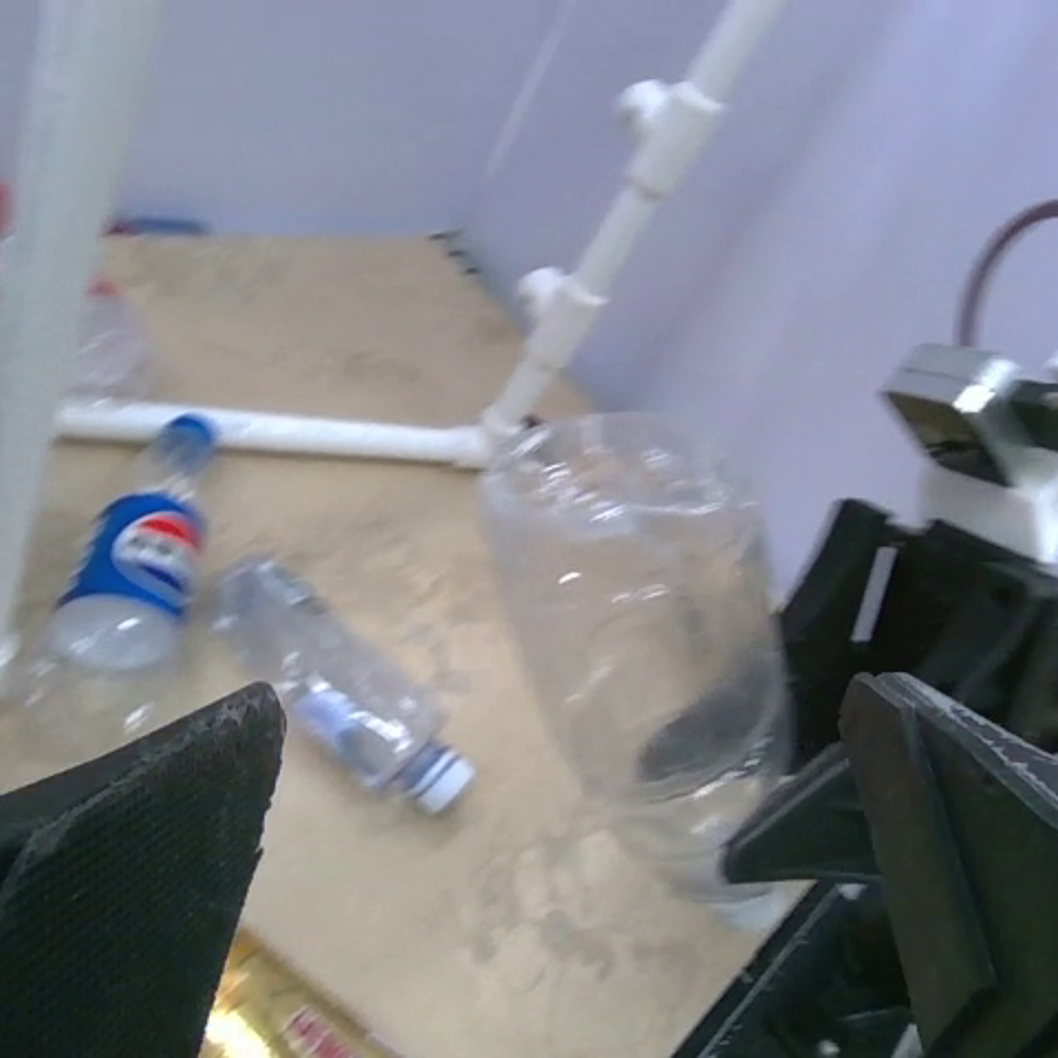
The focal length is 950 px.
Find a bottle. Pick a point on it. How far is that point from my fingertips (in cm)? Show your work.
Where the fingertips would meet: pixel (580, 693), depth: about 14.8 cm
Bottle: pixel (366, 715), depth: about 50.9 cm
Ahead = object depth - fingertip depth = 50.9 - 14.8 = 36.1 cm
Right of the fingertips: about -13.5 cm
Down from the fingertips: about 7.1 cm
Straight-line distance = sqrt(ahead^2 + right^2 + down^2) = sqrt(36.1^2 + (-13.5)^2 + 7.1^2) = 39.2 cm
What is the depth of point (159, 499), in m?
0.504
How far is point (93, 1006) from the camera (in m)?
0.090
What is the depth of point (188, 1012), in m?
0.111
